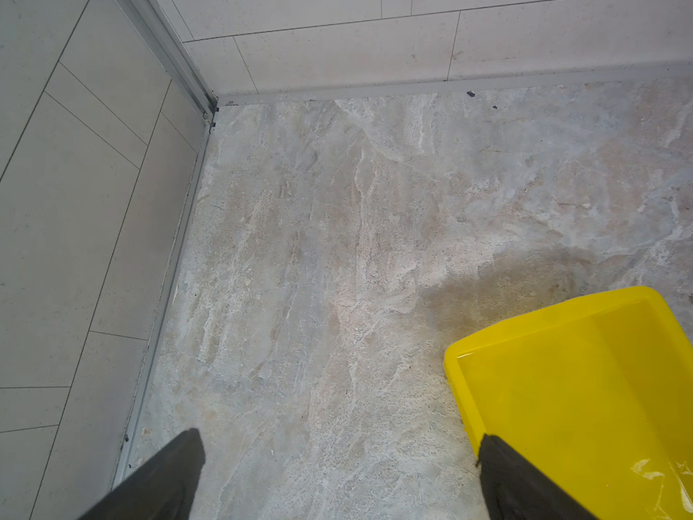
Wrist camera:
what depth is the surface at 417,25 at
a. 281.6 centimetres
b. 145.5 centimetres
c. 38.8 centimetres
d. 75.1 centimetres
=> c
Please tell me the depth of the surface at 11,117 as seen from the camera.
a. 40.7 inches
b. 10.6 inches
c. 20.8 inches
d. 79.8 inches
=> b
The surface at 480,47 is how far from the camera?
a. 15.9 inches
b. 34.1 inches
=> a
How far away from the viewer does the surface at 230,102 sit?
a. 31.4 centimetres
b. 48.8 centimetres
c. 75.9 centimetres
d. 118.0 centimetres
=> b
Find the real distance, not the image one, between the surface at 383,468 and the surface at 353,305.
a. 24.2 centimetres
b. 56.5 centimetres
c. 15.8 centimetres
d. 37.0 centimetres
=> c
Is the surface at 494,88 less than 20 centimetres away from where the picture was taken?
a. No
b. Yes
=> a
